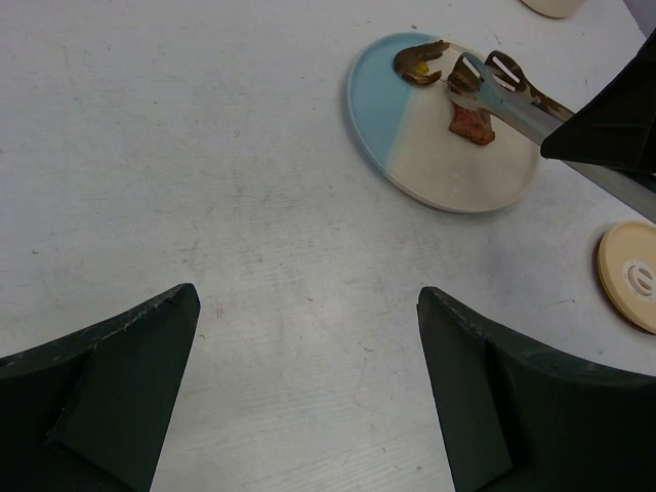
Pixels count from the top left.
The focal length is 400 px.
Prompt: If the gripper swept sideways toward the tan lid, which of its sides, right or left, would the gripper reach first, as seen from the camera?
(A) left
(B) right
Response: (A)

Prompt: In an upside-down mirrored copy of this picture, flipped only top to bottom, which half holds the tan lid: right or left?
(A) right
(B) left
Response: (A)

